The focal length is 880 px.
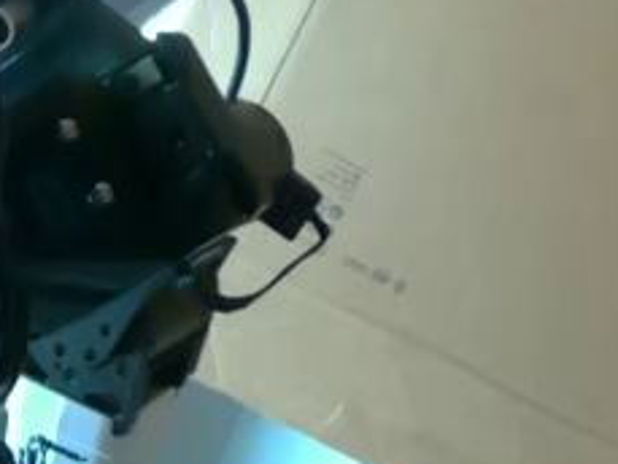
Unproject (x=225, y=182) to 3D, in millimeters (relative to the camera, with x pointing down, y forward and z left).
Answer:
(-16, 275, 25)

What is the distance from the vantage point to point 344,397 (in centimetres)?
98.6

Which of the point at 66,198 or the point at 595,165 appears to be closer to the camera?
the point at 66,198

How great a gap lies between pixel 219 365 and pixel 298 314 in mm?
109

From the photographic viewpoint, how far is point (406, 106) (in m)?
0.983

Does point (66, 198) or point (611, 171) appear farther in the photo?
point (611, 171)

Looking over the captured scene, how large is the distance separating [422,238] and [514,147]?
0.144 meters

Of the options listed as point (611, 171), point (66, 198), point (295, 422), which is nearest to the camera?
point (66, 198)

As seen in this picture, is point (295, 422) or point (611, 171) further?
point (295, 422)

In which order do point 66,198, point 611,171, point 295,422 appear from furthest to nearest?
point 295,422 > point 611,171 > point 66,198

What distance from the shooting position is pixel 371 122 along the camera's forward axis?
990 millimetres

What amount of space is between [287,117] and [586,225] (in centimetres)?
35.8

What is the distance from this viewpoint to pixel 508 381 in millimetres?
947

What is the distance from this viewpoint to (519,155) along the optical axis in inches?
37.52

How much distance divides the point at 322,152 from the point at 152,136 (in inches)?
28.66

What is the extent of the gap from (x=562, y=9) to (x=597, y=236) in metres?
0.257

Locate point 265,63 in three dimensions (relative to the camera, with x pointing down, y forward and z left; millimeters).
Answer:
(-196, 1018, 47)

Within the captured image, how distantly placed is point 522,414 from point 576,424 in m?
0.058

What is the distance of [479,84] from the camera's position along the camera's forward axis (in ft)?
3.169

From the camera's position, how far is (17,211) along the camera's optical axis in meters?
0.270

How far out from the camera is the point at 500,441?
0.947 meters

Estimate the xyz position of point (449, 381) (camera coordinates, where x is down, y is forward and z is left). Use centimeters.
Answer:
(16.2, 96.2, -15.6)

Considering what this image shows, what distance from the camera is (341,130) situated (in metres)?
0.997
